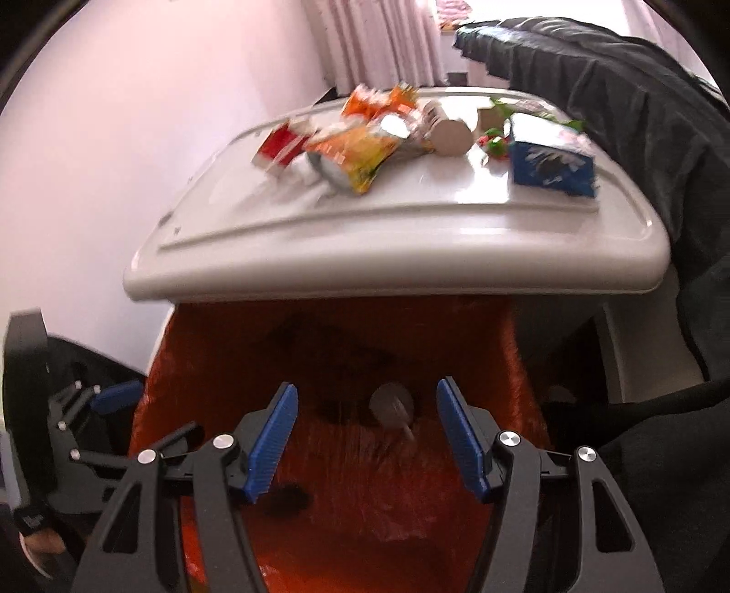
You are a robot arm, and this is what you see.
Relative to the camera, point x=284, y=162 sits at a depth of eleven inches.
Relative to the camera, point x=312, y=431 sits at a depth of eighteen inches.
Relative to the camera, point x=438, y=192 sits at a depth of eight inches.
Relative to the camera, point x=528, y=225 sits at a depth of seven inches.
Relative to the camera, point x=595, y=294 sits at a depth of six inches.
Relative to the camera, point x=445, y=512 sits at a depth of thirteen inches.
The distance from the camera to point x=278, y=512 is fifteen inches.
